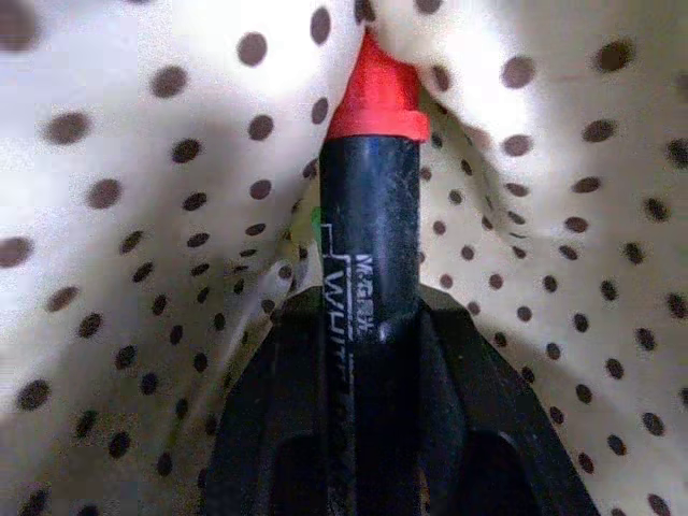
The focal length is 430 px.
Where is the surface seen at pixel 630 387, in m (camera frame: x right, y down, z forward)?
(0.060, 0.027, 0.086)

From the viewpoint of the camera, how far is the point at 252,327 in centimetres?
11.6

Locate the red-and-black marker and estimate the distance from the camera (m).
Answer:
(366,205), 0.078 m

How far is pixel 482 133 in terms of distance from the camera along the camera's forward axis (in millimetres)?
73

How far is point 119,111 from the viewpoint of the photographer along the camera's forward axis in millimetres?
55

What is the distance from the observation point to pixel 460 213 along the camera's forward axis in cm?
11.2

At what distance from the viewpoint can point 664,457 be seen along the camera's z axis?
0.266 feet

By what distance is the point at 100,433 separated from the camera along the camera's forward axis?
3.20 inches

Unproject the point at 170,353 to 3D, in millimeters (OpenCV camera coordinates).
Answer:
(-38, 21, 95)

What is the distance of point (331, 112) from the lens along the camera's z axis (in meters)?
0.072

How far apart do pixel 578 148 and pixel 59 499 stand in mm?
109

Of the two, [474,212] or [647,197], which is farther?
[474,212]

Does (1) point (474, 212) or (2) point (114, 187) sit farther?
(1) point (474, 212)

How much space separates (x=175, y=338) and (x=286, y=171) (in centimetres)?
4.6

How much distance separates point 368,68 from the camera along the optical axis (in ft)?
0.239

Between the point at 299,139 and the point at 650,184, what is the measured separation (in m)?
0.059

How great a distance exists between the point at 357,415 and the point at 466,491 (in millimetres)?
24
